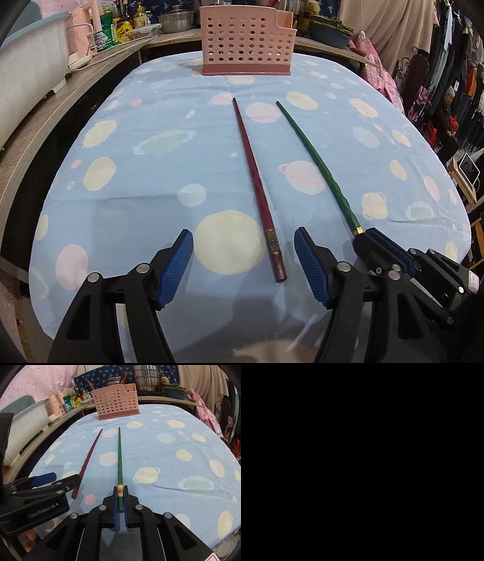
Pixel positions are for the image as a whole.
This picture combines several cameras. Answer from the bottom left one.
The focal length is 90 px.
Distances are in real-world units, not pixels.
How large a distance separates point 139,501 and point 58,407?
0.90 metres

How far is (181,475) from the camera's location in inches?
4.93

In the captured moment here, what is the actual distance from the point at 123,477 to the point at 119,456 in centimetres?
4.6

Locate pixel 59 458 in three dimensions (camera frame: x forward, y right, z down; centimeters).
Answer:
(22.9, -18.0, -2.3)

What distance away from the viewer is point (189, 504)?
9.2 cm

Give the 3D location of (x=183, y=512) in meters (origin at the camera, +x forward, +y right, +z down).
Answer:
(0.088, 0.078, 0.058)

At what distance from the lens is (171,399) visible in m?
0.53

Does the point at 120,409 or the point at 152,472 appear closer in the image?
the point at 152,472

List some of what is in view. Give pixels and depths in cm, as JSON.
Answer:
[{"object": "red chopstick", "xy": [87, 460], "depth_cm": 19.2}, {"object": "green chopstick", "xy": [120, 455], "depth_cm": 17.7}, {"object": "holder", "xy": [115, 402], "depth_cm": 31.4}]

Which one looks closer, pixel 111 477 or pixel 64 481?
pixel 64 481

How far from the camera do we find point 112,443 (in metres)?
0.22

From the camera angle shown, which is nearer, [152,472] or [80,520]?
[80,520]

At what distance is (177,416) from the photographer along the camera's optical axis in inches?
11.52

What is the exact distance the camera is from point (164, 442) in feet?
0.61

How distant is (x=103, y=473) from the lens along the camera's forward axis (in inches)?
6.27

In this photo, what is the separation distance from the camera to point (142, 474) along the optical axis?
14.2 cm

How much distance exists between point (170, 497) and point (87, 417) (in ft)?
1.89

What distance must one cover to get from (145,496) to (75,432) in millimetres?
366
